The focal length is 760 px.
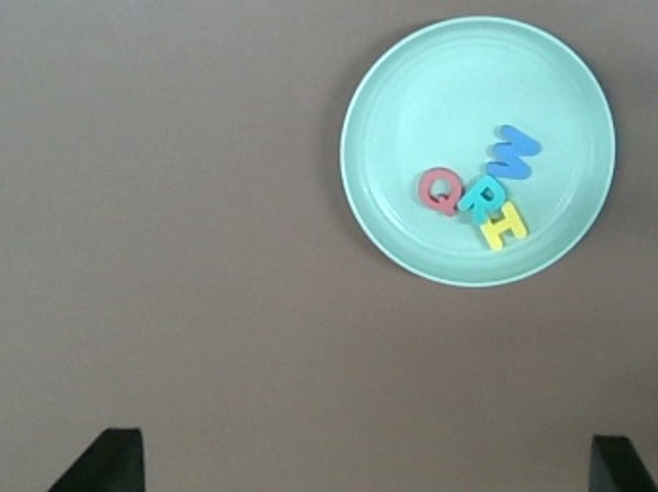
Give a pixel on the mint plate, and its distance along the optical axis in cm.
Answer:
[430,102], 54.8 cm

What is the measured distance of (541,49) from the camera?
1.702 feet

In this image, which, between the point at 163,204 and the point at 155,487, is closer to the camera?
the point at 163,204

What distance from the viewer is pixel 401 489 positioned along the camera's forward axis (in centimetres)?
65.8

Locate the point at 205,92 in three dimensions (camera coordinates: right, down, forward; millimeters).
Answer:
(-89, -113, 561)

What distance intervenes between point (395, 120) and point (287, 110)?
0.080m

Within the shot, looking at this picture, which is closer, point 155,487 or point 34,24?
point 34,24

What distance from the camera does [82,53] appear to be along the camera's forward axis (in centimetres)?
55.7

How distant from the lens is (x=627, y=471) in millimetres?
131

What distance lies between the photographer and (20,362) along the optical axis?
0.640 meters

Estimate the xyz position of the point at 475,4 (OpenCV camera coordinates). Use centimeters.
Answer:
(10.5, -17.4, 52.7)

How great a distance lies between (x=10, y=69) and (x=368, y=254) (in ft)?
0.963

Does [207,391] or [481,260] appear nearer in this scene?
[481,260]

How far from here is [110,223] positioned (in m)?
0.597

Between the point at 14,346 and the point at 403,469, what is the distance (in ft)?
1.081

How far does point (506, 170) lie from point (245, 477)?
339mm

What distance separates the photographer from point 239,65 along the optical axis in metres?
0.552

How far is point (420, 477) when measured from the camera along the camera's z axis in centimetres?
65.3
